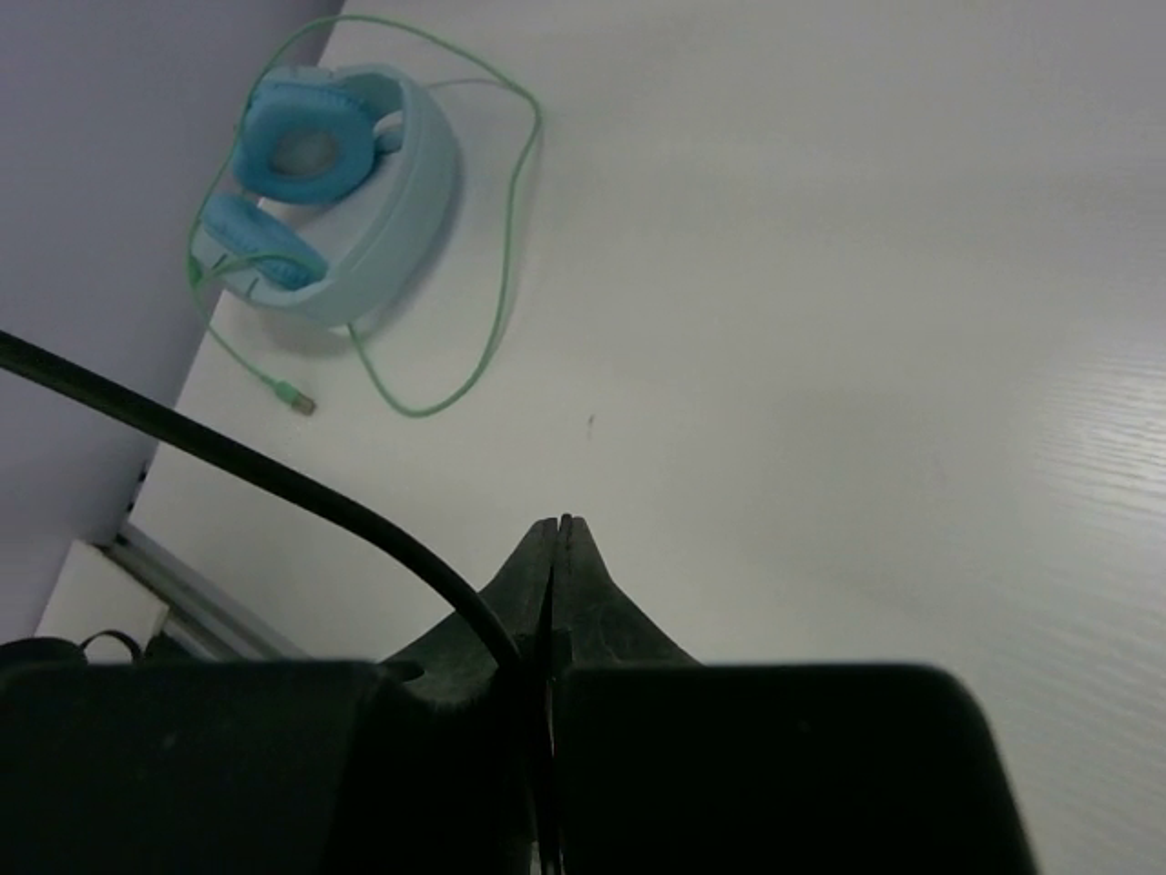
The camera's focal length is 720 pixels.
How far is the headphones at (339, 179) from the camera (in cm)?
48.3
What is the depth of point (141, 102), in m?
0.606
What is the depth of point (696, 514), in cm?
32.9
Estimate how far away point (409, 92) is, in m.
0.453
